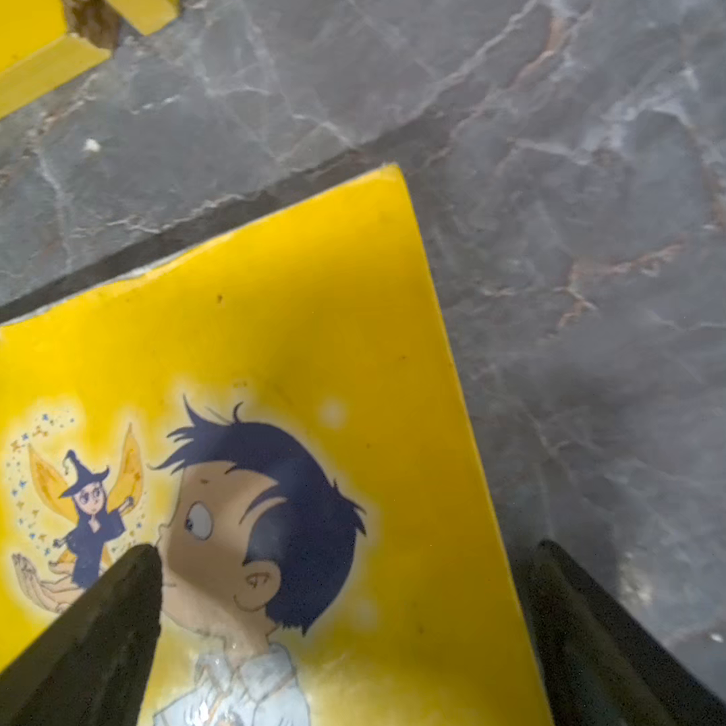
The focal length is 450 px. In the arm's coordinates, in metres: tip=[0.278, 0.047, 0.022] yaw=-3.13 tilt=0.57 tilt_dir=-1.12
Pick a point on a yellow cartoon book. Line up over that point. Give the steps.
Yellow cartoon book: pixel (222, 409)
Going straight down, the gripper lands at: (339, 576)
Gap right in the image ~ -0.025 m
Gap up in the image ~ 0.032 m
Image right, in the arm's axes = (cos(yaw), sin(yaw)) = (cos(-3.13), sin(-3.13)) = (-1.000, -0.012)
Image up, in the arm's axes = (-sin(yaw), cos(yaw)) = (0.012, -1.000)
Move = gap right * image right + gap up * image up = -0.025 * (-1.000, -0.012) + 0.032 * (0.012, -1.000) = (0.025, -0.032) m
Goal = tip + move = (0.278, 0.047) + (0.025, -0.032) = (0.303, 0.015) m
Distance to move = sqrt(0.025**2 + (-0.032)**2) = 0.041 m
Already lined up (within 0.02 m)? 0.041 >= 0.02, so no
